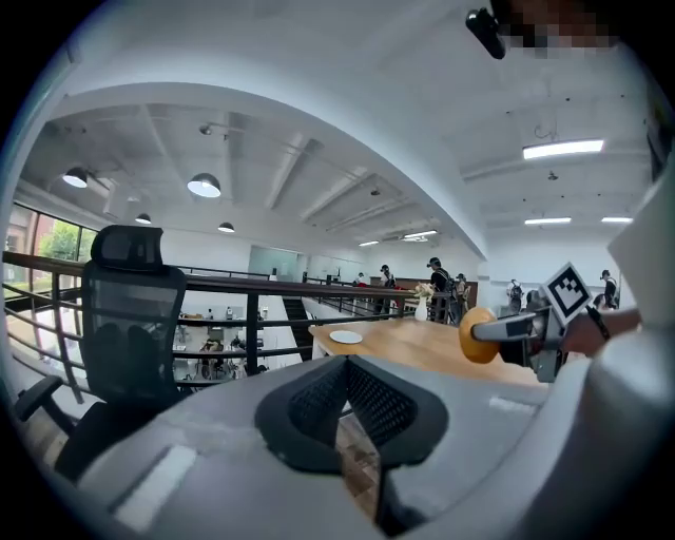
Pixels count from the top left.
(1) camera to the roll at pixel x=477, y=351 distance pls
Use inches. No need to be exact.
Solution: About 7 in.
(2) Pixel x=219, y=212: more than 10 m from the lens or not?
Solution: No.
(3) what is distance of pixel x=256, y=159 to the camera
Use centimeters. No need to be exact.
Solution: About 314 cm.
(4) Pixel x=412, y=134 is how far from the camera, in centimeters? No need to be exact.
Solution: About 158 cm.
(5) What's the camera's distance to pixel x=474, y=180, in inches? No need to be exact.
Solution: About 97 in.
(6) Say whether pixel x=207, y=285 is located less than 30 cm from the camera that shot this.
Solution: No.
